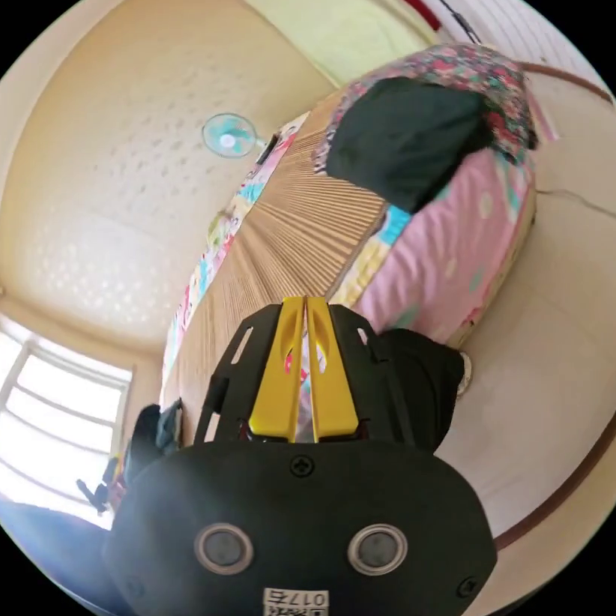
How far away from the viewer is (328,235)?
37.1cm

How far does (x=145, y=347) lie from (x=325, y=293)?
2427 mm

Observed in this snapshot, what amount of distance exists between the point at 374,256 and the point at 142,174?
72.39 inches

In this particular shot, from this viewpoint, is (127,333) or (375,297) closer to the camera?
(375,297)

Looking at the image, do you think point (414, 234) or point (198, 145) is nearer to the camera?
point (414, 234)

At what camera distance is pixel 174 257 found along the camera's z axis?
156.6 cm

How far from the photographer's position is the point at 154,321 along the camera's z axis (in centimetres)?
177.3

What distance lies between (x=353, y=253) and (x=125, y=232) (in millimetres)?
1911

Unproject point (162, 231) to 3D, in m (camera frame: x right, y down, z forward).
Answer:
(-1.200, -0.634, 1.401)

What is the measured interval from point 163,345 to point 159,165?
1790 millimetres

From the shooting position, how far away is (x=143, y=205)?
122.2 centimetres

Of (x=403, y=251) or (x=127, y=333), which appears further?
(x=127, y=333)

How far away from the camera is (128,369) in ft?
5.282

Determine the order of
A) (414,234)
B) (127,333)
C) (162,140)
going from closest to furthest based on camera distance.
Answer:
(414,234), (162,140), (127,333)

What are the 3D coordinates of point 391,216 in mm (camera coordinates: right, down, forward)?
(120, -130, 269)

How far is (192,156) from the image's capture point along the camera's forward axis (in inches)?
47.04

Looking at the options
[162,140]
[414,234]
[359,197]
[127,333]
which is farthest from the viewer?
[127,333]

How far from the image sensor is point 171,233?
144.7 cm

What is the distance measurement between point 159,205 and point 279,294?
5.248 ft

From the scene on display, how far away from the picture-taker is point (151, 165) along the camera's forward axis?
3.561 feet

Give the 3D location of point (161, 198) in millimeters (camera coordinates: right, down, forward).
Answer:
(-1146, -859, 1262)

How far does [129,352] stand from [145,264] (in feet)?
3.433

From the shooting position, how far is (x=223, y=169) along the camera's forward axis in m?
1.352
